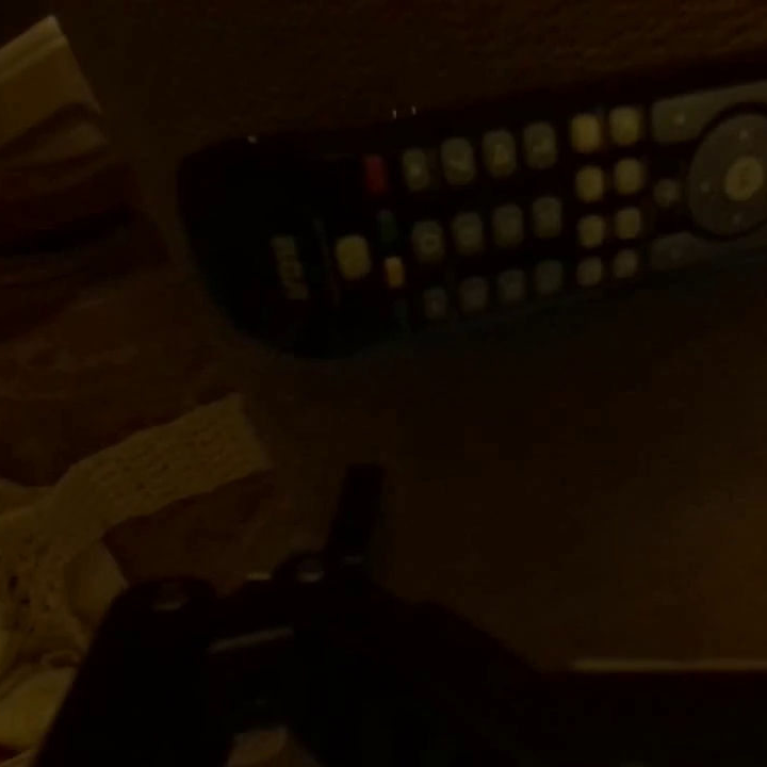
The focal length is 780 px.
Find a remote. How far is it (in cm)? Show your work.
Pixel: (450, 219)
Edges: (637, 77), (672, 280)
Span in pixels = sqrt((672 - 637)^2 + (280 - 77)^2) = 206 px
Actual span: about 4.5 cm
Distance from the camera = focal length * actual span / span in pixels = 780 * 4.5 / 206 = 17.0 cm
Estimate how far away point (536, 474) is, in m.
0.245
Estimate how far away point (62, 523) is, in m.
0.374
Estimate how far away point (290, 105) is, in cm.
17.9
